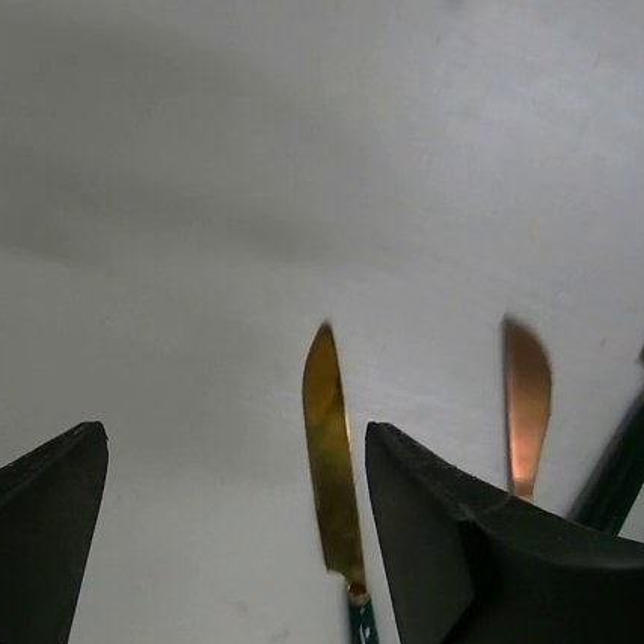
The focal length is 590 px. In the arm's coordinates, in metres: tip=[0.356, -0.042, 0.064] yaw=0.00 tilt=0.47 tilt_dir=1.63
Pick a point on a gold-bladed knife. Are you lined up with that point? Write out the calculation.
Gold-bladed knife: pixel (326, 418)
Spot straight below the gripper: (242, 352)
Offset right in the image ≈ 0.029 m
Offset up in the image ≈ -0.025 m
Image right, in the arm's axes = (cos(yaw), sin(yaw)) = (cos(0.00), sin(0.00)) = (1.000, 0.000)
Image up, in the arm's axes = (-sin(yaw), cos(yaw)) = (0.000, 1.000)
Move = offset right · image right + offset up · image up = 0.029 · (1.000, 0.000) + (-0.025) · (0.000, 1.000) = (0.029, -0.025) m
New position = tip + move = (0.356, -0.042) + (0.029, -0.025) = (0.385, -0.067) m
Distance to move = √(0.029² + (-0.025)²) = 0.038 m
Lined up (within 0.02 m)? 0.038 ≥ 0.02, so no
